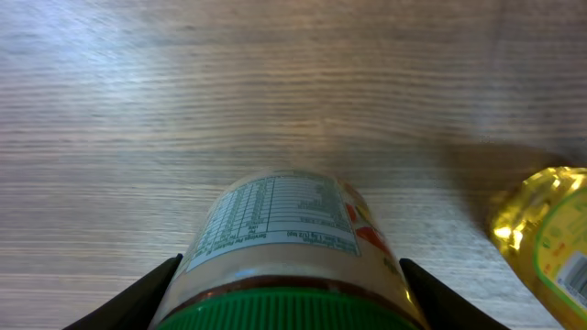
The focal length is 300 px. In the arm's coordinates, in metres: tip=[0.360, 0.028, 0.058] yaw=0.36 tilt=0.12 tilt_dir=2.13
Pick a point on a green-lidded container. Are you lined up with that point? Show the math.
Green-lidded container: at (288, 267)
Spot straight below the gripper: (294, 189)
Gap right in the picture ≈ 0.001 m
Gap up in the picture ≈ 0.024 m (as if seen from straight overhead; perspective puts the point's pixel below the landing spot)
Picture right, in the arm's axes = (cos(yaw), sin(yaw)) = (cos(0.36), sin(0.36)) = (0.936, 0.352)
Picture up, in the arm's axes = (-sin(yaw), cos(yaw)) = (-0.352, 0.936)
Move = gap right × picture right + gap up × picture up = 0.001 × (0.936, 0.352) + 0.024 × (-0.352, 0.936) = (-0.008, 0.023) m
Target = tip + move = (0.360, 0.028) + (-0.008, 0.023) = (0.352, 0.051) m
Distance to move = √((-0.008)² + 0.023²) = 0.024 m
Lined up (within 0.02 m)? 0.024 ≥ 0.02, so no
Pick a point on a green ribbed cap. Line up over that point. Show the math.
Green ribbed cap: at (280, 308)
Spot straight below the gripper: (294, 189)
Gap right in the picture ≈ 0.000 m
Gap up in the picture ≈ 0.022 m (as if seen from straight overhead; perspective puts the point's pixel below the landing spot)
Picture right, in the arm's axes = (cos(yaw), sin(yaw)) = (cos(0.36), sin(0.36)) = (0.936, 0.352)
Picture up, in the arm's axes = (-sin(yaw), cos(yaw)) = (-0.352, 0.936)
Move = gap right × picture right + gap up × picture up = 0.000 × (0.936, 0.352) + 0.022 × (-0.352, 0.936) = (-0.008, 0.021) m
Target = tip + move = (0.360, 0.028) + (-0.008, 0.021) = (0.352, 0.049) m
Distance to move = √((-0.008)² + 0.021²) = 0.022 m
Already lined up (within 0.02 m)? 0.022 ≥ 0.02, so no
